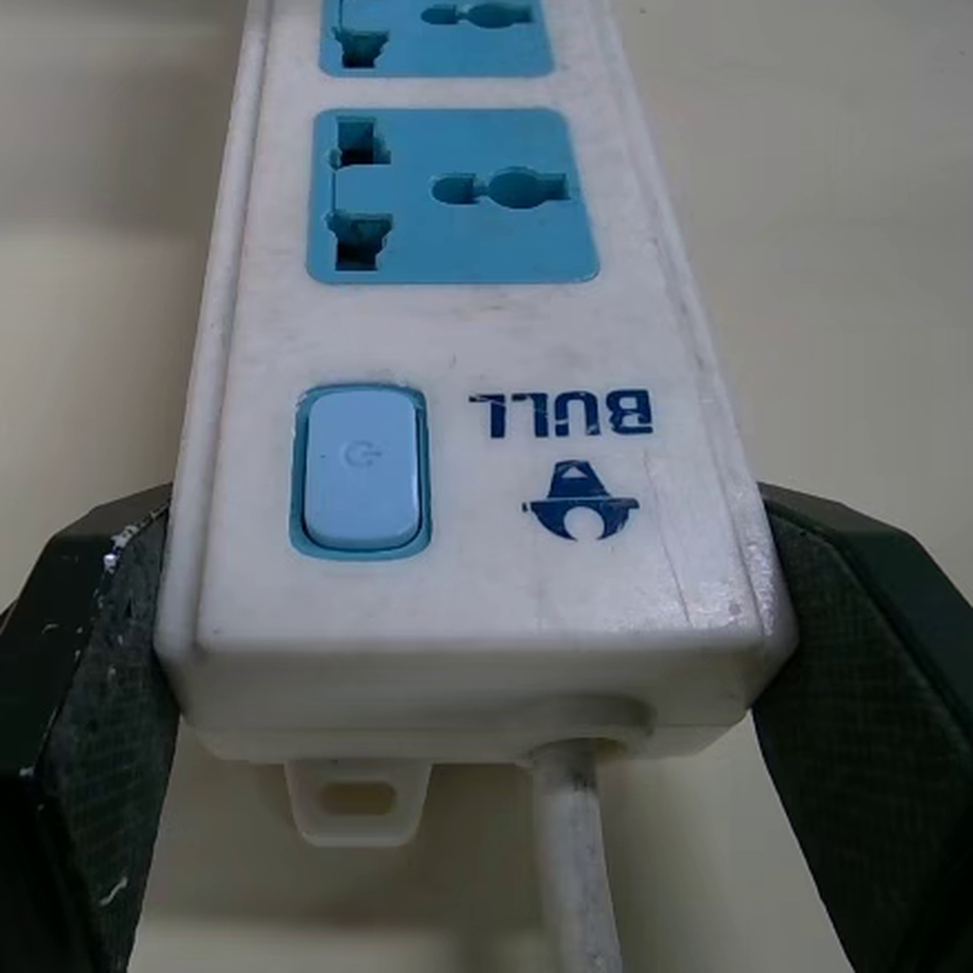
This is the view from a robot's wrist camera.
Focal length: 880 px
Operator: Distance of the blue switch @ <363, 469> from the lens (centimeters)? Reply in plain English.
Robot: About 8.1 centimetres from the camera.
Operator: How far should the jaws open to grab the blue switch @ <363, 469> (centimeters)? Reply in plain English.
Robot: It measures about 1.2 centimetres.
